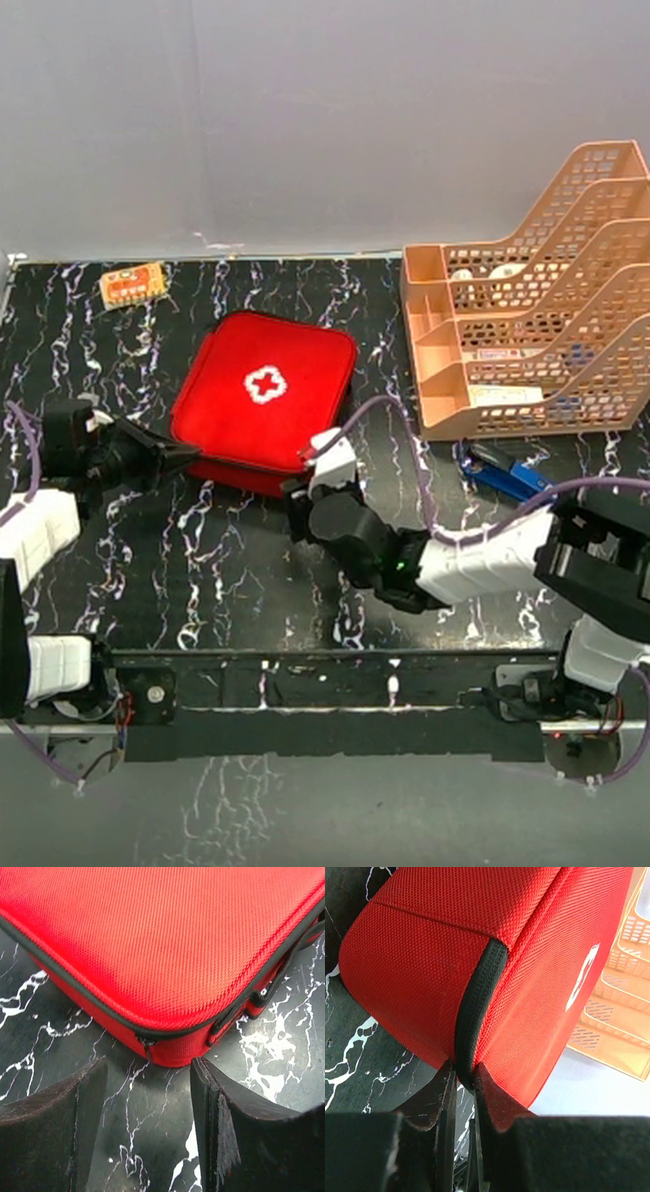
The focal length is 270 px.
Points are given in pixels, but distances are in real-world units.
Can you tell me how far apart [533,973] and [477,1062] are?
52 millimetres

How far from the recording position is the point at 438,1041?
0.395 ft

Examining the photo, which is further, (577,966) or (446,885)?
(577,966)

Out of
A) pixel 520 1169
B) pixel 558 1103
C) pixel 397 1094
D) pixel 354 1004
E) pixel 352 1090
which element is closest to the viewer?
pixel 520 1169

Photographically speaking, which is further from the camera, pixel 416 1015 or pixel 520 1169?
pixel 416 1015

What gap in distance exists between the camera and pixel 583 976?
0.761 ft

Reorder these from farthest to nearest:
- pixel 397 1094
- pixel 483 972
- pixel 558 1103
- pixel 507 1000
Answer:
1. pixel 558 1103
2. pixel 397 1094
3. pixel 507 1000
4. pixel 483 972

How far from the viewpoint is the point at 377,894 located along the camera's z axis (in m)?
0.128

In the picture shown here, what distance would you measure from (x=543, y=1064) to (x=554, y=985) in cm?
11.0

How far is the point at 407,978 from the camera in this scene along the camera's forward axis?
0.371 feet

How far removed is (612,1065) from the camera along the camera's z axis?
65.1cm

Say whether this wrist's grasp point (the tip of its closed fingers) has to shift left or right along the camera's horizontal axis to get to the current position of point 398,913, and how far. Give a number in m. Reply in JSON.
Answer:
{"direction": "left", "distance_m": 0.027}

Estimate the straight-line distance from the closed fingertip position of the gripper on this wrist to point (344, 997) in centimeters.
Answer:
8.3

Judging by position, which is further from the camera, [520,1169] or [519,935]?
[519,935]

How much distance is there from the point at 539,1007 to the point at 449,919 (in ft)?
0.280

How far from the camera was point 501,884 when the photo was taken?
105mm

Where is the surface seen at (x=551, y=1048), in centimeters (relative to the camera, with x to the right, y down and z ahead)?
(6.1, 1.8, 25.7)

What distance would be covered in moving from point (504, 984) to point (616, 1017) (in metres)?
0.688

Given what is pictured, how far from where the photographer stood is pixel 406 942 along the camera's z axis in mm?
113

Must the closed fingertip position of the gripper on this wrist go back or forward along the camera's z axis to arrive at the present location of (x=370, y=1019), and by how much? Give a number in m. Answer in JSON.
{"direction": "forward", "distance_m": 0.028}

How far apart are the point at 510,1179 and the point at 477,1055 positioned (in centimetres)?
9.2

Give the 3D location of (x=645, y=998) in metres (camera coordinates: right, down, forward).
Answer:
(0.401, -0.080, 0.702)

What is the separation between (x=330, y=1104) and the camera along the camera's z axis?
176mm

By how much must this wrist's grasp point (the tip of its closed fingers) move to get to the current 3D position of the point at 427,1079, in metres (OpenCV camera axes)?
(-0.052, 0.034, 0.135)

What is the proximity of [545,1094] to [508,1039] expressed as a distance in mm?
761

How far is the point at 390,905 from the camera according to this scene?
4.69 inches

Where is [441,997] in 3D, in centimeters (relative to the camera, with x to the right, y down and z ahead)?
(-1.9, -1.3, 10.8)
